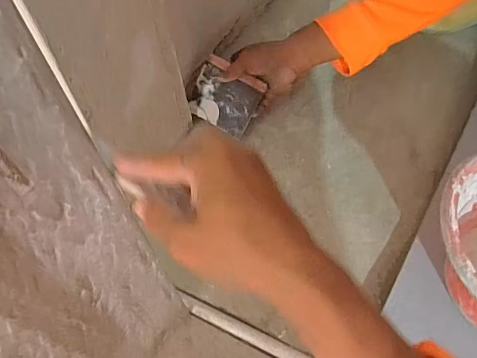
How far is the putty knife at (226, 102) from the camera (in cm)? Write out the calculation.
Edge pixels: (196, 80), (259, 108)
Real size across the view ~ 11.7 cm
Size in the image = sqrt((259 - 196)**2 + (108 - 80)**2) = 69 px
Focal length ~ 430 px
Depth = focal length * real size / size in the image = 430 * 11.7 / 69 = 72.9 cm
